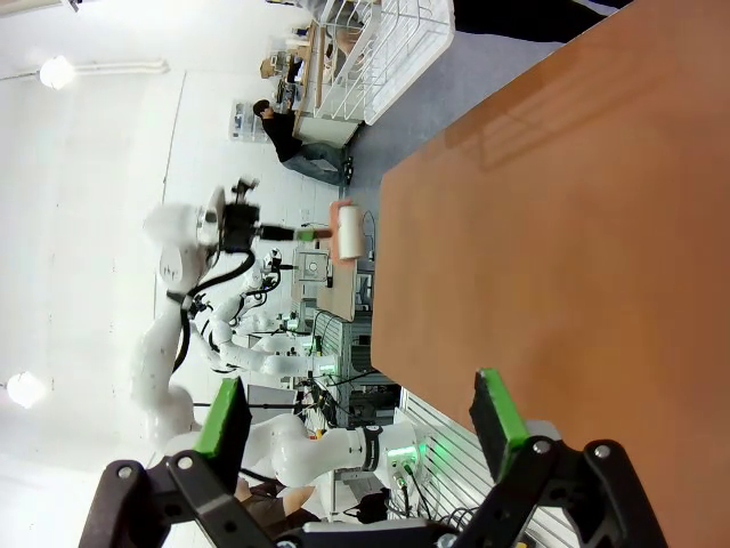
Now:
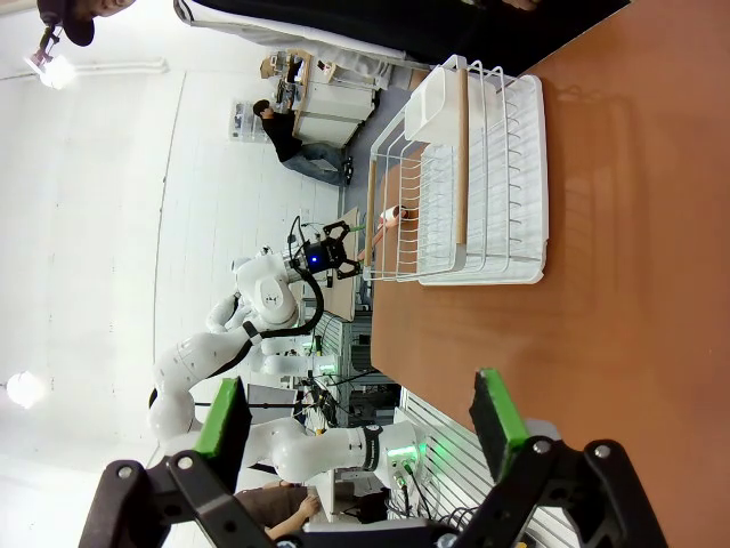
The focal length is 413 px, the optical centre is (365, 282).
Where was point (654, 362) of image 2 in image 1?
[654, 362]
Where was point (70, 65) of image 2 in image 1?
[69, 65]
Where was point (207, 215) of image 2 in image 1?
hidden
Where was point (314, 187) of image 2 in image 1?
[314, 188]
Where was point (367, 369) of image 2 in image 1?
[367, 369]
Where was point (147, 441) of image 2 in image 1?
[147, 441]
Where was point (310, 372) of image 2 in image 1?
[310, 373]
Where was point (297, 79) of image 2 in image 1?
[297, 79]
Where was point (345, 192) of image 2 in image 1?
[345, 192]
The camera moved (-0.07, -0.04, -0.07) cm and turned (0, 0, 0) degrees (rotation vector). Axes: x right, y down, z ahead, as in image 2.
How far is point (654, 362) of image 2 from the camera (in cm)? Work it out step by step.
Match in image 1: (654, 362)
Lens distortion: too large to triangulate
Estimated depth ≈ 34.8 cm
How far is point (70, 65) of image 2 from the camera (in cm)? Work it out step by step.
Match in image 1: (69, 65)
Lens distortion: too large to triangulate
Estimated depth ≈ 314.0 cm
